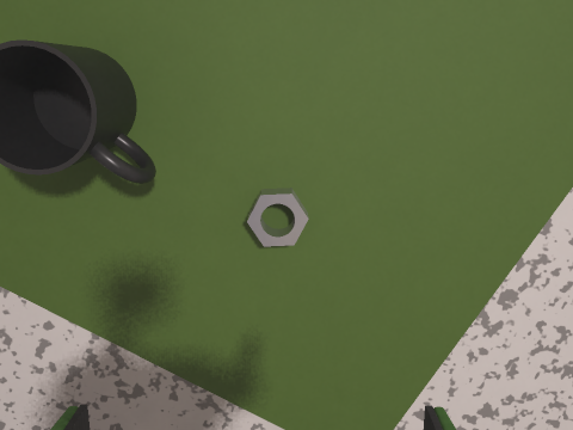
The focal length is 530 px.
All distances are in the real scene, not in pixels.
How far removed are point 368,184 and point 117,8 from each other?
0.215m

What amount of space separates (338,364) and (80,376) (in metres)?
0.213

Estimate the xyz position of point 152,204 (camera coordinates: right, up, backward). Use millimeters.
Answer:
(-101, 8, -401)

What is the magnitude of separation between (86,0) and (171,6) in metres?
0.058

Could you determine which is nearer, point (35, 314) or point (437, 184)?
point (437, 184)

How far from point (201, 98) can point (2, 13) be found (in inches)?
5.70

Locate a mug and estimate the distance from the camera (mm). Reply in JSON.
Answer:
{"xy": [53, 109], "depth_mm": 378}

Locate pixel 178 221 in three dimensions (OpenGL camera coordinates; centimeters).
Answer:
(-8.2, -0.5, -40.4)

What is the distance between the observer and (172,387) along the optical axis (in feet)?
1.454

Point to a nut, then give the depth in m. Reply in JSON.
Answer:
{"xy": [272, 233], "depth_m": 0.392}

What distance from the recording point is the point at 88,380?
17.37 inches

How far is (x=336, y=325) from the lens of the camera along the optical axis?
0.427 meters

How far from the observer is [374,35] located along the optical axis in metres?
0.370

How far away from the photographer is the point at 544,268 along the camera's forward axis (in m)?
0.416

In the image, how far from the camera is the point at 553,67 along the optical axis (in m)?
0.375

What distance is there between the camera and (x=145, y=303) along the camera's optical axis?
42.1 cm

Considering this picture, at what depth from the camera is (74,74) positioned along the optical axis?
14.65 inches
